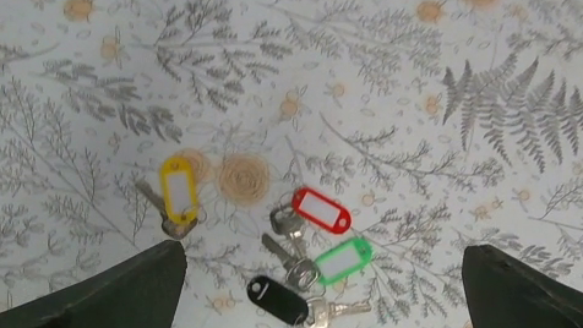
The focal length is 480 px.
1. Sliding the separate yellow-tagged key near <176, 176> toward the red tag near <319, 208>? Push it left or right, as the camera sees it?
Right.
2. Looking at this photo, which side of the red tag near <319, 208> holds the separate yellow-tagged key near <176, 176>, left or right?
Left.
